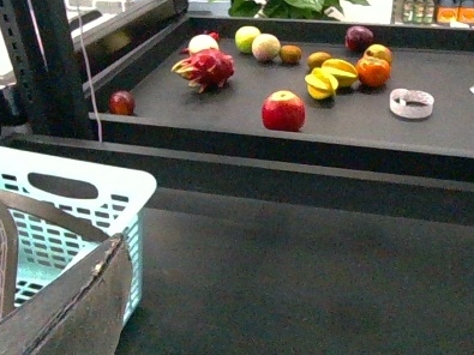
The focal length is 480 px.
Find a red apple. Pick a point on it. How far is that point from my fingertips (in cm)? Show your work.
Where the fingertips would meet: pixel (315, 244), depth ≈ 10.0 cm
Red apple: pixel (283, 113), depth ≈ 100.9 cm
Ahead = object depth - fingertip depth = 100.9 - 10.0 = 90.9 cm
Right of the fingertips ≈ 0.4 cm
Down from the fingertips ≈ -7.4 cm
Distance = √(ahead² + right² + down²) = √(90.9² + 0.4² + (-7.4)²) = 91.2 cm
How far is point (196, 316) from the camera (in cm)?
61.7
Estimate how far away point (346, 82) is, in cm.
120.6
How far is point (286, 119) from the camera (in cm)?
101.1
